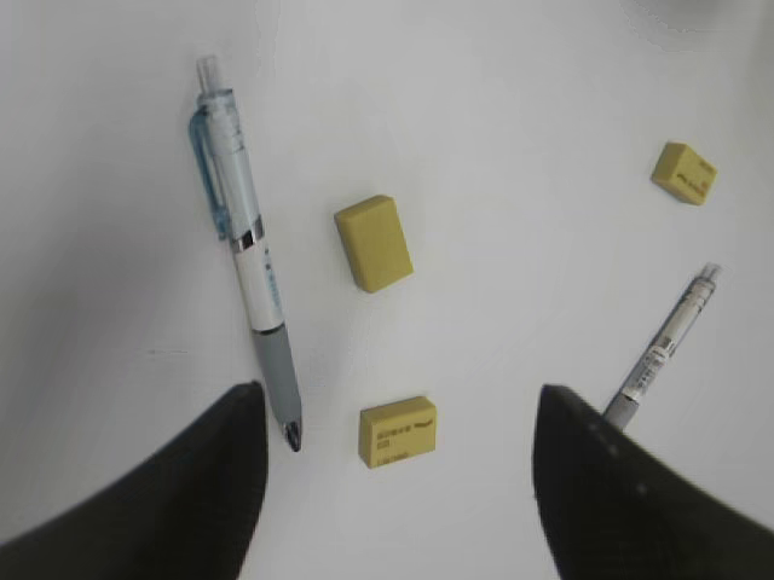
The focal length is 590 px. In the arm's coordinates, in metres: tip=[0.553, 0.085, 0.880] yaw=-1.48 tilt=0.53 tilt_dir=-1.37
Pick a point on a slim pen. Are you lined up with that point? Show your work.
Slim pen: pixel (248, 266)
Where the gripper would land: (246, 281)
Offset right in the image ≈ 0.002 m
Offset up in the image ≈ 0.006 m
Image right, in the arm's axes = (cos(yaw), sin(yaw)) = (cos(-1.48), sin(-1.48)) = (0.091, -0.996)
Image up, in the arm's axes = (-sin(yaw), cos(yaw)) = (0.996, 0.091)
Move = offset right · image right + offset up · image up = 0.002 · (0.091, -0.996) + 0.006 · (0.996, 0.091) = (0.006, -0.001) m
Target = tip + move = (0.553, 0.085) + (0.006, -0.001) = (0.559, 0.084) m
Length of the move = √(0.006² + (-0.001)²) = 0.006 m
Lined up (within 0.02 m)? 0.006 < 0.02, so yes
